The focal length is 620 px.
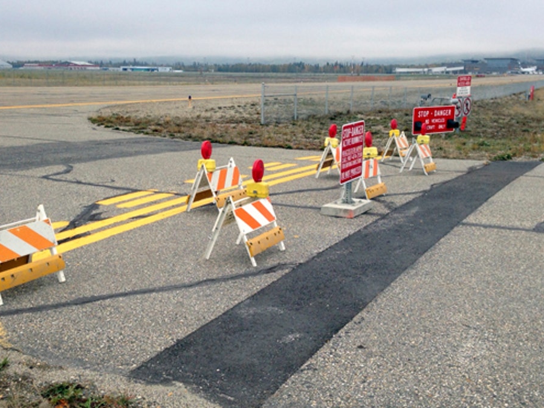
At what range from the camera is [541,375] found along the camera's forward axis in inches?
178

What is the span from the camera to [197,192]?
30.5ft

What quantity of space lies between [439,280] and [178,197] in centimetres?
515

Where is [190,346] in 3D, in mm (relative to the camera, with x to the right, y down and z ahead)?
(-643, 1114, 4851)

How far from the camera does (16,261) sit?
617 centimetres

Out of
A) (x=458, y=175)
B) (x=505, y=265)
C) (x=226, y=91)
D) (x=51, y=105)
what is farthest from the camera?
(x=226, y=91)

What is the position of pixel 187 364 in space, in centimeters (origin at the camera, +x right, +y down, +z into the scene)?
(-62, 118, 454)

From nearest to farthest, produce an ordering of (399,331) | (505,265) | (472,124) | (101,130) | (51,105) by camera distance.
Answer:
(399,331) < (505,265) < (101,130) < (472,124) < (51,105)

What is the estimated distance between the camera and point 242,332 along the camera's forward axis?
16.8 ft

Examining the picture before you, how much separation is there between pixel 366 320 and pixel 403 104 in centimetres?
3265

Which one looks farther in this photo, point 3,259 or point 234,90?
point 234,90

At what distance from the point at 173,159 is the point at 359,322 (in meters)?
9.74

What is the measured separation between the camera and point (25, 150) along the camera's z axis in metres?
15.2

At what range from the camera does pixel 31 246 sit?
606cm

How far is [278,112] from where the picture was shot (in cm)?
2767

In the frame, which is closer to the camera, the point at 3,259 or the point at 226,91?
the point at 3,259

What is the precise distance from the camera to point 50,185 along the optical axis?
11.0 metres

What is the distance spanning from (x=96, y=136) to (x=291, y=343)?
15222mm

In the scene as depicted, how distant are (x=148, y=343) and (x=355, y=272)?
2684mm

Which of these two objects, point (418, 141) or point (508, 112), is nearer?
point (418, 141)

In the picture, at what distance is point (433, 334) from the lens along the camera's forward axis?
5.17m

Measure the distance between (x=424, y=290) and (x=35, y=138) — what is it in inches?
578

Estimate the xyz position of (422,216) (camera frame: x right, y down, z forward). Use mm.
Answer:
(2238, 181, 9423)
